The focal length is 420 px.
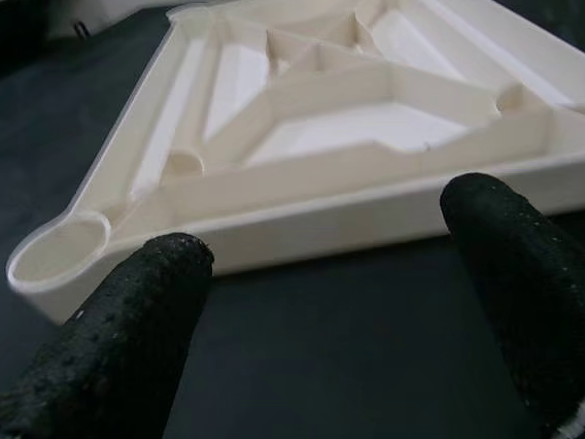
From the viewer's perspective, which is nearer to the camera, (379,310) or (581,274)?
(581,274)

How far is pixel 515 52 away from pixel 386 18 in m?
0.21

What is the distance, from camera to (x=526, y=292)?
0.229 ft

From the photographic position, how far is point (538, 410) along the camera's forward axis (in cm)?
6.8

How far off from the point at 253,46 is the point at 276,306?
0.36 m

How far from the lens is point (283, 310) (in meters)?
0.19

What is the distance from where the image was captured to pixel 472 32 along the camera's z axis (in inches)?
14.45

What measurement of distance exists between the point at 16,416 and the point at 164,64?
42.2 centimetres

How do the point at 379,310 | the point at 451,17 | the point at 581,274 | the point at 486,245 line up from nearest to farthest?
the point at 581,274 < the point at 486,245 < the point at 379,310 < the point at 451,17

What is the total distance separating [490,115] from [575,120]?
0.06 m

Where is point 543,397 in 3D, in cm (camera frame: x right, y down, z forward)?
(4.0, 2.9, 6.7)

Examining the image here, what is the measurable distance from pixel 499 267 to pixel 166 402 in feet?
0.21

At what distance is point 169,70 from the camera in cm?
42.1

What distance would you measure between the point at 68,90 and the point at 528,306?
1.730 ft

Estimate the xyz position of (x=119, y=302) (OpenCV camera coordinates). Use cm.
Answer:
(-2.8, 1.3, 7.0)

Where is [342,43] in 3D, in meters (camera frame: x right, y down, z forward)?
(0.051, -0.179, 0.422)

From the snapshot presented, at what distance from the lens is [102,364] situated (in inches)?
2.39

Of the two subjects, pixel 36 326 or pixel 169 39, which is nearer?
pixel 36 326

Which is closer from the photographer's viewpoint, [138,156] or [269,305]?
[269,305]

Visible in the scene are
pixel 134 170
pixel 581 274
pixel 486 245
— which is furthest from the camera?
pixel 134 170

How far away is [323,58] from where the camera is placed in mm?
371

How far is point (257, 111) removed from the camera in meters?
0.32

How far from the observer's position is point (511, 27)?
30.9 centimetres
